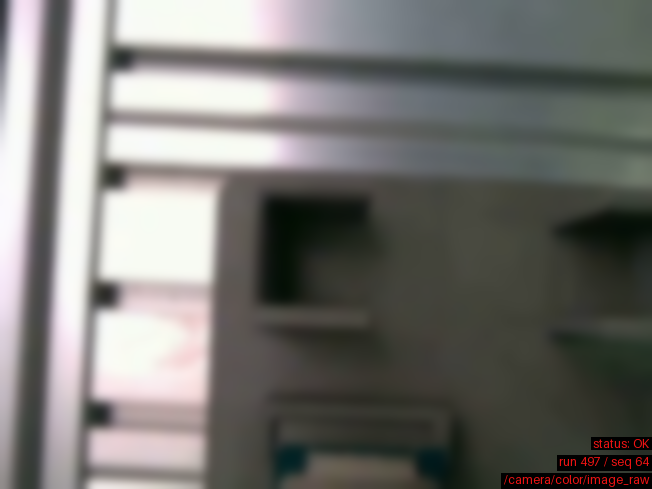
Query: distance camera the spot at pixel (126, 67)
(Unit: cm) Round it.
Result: 21 centimetres.
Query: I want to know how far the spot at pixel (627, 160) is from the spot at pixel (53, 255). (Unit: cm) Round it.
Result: 20 centimetres.
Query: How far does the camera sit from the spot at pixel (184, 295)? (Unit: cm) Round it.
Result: 20 centimetres.
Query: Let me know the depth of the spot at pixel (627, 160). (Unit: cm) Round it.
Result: 20 centimetres.
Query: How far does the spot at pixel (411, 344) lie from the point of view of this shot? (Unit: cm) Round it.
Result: 19 centimetres.
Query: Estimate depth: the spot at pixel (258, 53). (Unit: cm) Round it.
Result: 21 centimetres.
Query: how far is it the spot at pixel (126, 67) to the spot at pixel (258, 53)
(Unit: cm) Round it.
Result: 5 centimetres.
